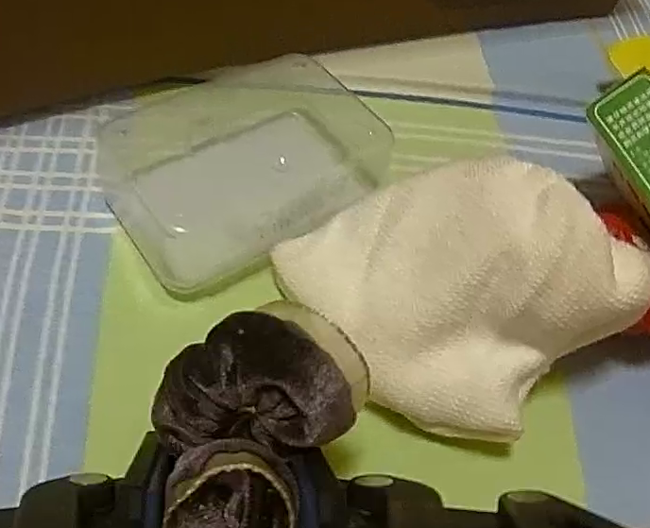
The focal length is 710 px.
Q: Point (629,167) is how far from the camera?
A. 451 millimeters
B. 221 millimeters
C. 920 millimeters
A: B
Q: Tell me the distance from the viewpoint to point (102,73).
A. 397 millimeters
B. 241 millimeters
C. 1080 millimeters
D. 655 millimeters
A: B
Q: depth from camera for point (477,476)
A. 515 millimeters
B. 317 millimeters
C. 120 millimeters
D. 195 millimeters
A: D
Q: checking depth order, point (0,356) or point (18,165) nearer the camera?
A. point (0,356)
B. point (18,165)
A: A
Q: So how far away from us is point (622,346) in this picture?
A. 228 millimeters
B. 344 millimeters
C. 519 millimeters
D. 783 millimeters
A: A
Q: Checking: how far is point (557,412) from my camera right now?
A. 300 millimeters
B. 211 millimeters
C. 148 millimeters
A: B
